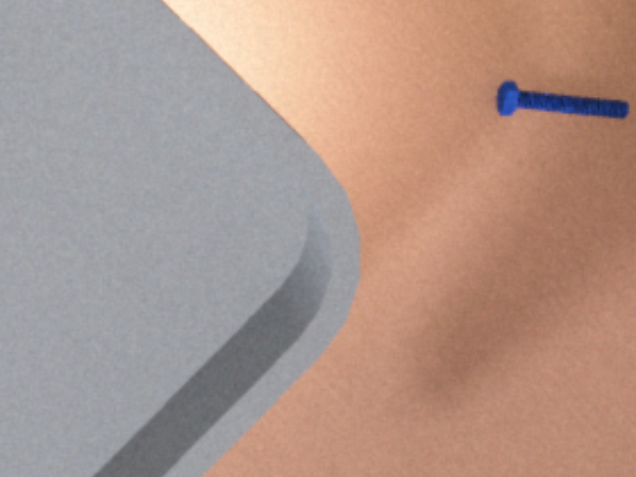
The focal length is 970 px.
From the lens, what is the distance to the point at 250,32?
0.470 ft

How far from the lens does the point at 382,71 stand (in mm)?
147

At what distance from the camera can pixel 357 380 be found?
0.157 m

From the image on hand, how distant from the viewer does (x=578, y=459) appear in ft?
0.543

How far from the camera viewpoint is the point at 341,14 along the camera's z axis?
144 millimetres

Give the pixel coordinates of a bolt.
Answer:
(557, 103)

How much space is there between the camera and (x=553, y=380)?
0.162 m

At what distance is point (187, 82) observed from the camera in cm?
14.1
